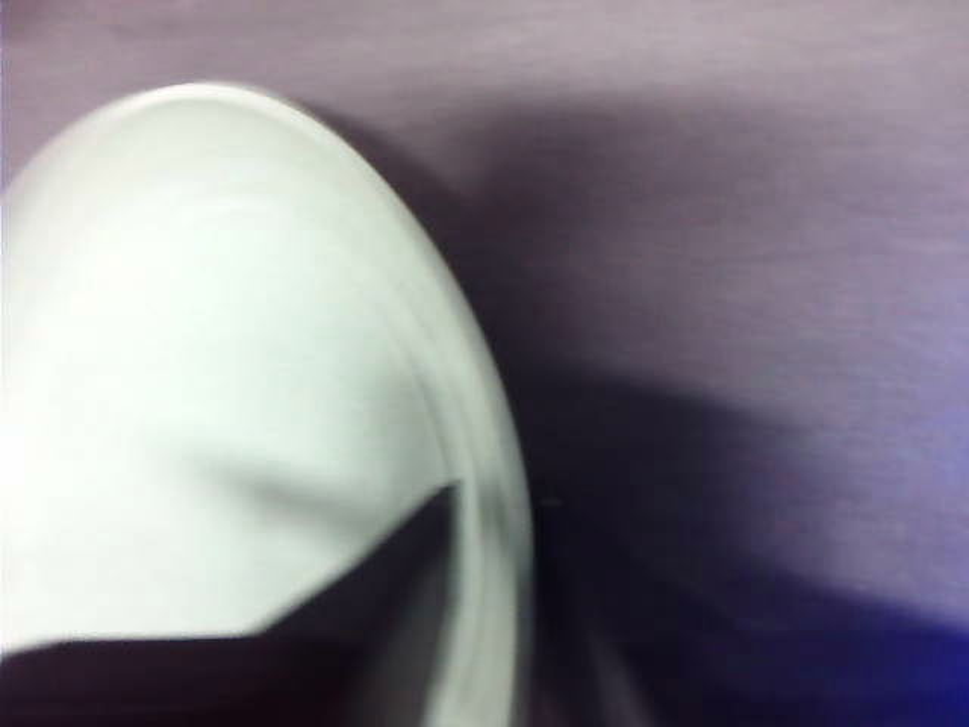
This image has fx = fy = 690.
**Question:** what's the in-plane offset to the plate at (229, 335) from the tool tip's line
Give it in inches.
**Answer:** 2.6 inches to the left and 0.7 inches up

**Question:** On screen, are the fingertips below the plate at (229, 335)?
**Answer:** yes

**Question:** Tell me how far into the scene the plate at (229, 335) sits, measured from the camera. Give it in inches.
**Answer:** 6.8 inches

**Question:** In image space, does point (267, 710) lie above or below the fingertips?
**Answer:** below

